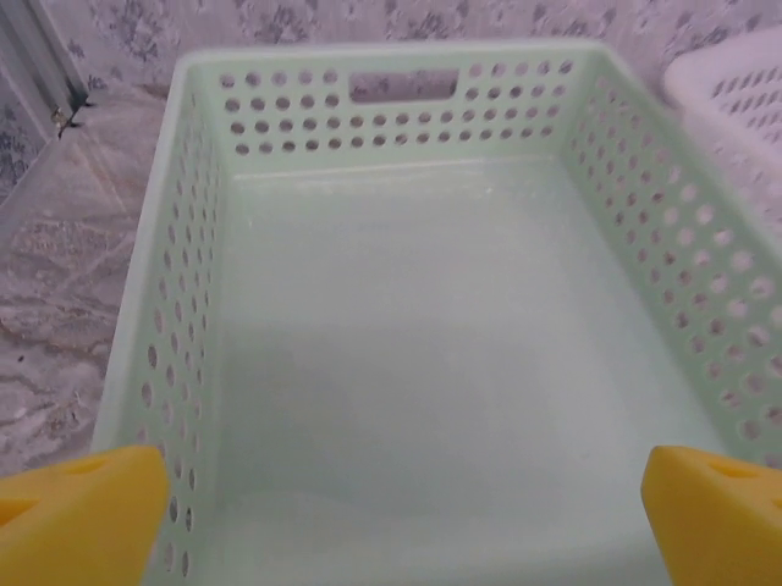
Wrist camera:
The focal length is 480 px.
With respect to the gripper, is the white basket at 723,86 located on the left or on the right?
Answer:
right
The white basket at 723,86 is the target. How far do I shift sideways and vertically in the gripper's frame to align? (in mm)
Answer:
right: 171 millimetres; up: 63 millimetres
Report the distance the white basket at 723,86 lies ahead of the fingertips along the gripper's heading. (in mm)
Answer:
about 210 millimetres
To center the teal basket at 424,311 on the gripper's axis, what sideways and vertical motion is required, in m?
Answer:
right: 0.012 metres; down: 0.050 metres
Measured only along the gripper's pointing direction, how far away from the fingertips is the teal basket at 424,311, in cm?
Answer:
about 16.3 centimetres
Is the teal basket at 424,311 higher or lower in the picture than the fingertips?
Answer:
higher
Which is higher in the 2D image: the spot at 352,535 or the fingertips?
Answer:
the fingertips
